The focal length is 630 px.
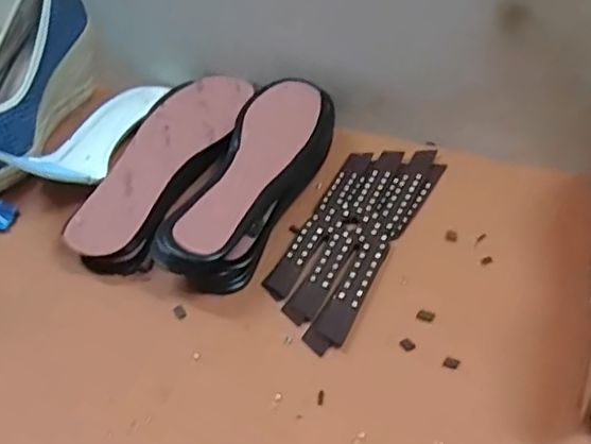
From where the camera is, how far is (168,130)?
1.820 feet

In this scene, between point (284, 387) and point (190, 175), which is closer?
point (284, 387)

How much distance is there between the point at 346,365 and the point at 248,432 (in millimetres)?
77

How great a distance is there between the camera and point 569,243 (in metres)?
0.481

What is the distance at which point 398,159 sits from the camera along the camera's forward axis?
1.824 ft

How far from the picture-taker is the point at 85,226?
0.473 meters

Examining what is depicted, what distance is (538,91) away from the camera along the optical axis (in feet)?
1.734

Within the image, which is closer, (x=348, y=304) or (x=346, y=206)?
(x=348, y=304)

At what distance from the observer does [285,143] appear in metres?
0.506

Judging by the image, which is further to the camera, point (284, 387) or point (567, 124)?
point (567, 124)

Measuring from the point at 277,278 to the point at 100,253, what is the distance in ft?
0.430

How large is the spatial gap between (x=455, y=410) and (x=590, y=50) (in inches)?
11.68

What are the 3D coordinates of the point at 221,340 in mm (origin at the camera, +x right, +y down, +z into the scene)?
(-51, 81, 431)

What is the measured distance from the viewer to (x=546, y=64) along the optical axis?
510 mm

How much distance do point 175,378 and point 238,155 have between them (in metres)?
0.180

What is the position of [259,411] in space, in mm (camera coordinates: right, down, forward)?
(-22, 118, 392)

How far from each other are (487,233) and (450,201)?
0.042 metres

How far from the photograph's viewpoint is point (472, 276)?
1.526 feet

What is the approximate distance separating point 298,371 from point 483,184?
0.238m

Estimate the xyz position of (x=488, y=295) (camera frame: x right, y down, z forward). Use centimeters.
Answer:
(13.9, 5.3, 45.3)

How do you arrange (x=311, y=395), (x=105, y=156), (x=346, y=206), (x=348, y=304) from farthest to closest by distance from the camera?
1. (x=105, y=156)
2. (x=346, y=206)
3. (x=348, y=304)
4. (x=311, y=395)

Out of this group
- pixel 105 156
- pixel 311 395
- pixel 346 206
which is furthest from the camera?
pixel 105 156

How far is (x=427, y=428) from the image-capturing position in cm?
38.0
